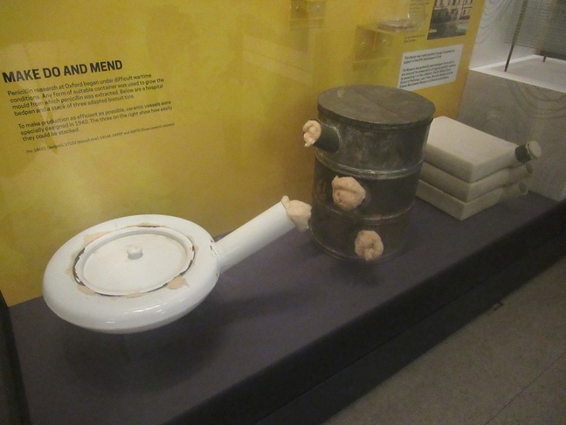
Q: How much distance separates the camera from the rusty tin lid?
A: About 1.07 m from the camera.
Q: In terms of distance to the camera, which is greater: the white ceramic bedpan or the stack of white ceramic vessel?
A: The stack of white ceramic vessel.
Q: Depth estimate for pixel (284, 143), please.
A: It's about 1.24 m away.
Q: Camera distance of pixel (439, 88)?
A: Estimated at 1.49 m.
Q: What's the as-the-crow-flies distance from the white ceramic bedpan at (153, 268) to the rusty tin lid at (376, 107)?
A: It's about 0.49 m.
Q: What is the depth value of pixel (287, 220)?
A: Maybe 0.96 m.
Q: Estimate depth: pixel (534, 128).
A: Roughly 1.43 m from the viewpoint.
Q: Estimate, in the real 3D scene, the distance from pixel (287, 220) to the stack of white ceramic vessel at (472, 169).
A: The distance is about 0.50 m.
